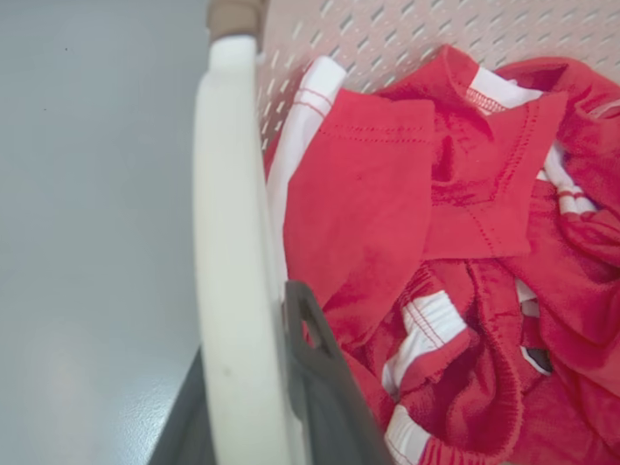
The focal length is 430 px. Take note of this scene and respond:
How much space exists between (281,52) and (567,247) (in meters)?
0.15

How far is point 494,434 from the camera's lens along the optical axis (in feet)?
0.57

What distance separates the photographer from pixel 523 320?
20.1 centimetres

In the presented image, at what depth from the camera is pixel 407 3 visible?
0.15 meters

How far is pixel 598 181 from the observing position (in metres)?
0.20

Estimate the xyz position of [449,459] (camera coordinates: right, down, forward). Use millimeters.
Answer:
(54, 88, 163)

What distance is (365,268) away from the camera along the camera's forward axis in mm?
172

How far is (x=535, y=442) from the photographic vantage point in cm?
18.3

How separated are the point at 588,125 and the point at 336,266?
13.0cm

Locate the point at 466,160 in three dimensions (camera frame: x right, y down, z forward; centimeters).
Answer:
(6.5, -3.0, 18.8)

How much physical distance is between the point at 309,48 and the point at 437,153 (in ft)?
0.25

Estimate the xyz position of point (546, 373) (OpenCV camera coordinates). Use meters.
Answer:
(0.109, 0.066, 0.201)

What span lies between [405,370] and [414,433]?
0.03 m

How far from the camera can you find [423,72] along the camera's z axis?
0.578ft

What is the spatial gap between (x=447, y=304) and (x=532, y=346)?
0.06 metres

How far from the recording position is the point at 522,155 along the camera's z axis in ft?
0.63

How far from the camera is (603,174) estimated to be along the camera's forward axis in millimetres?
196
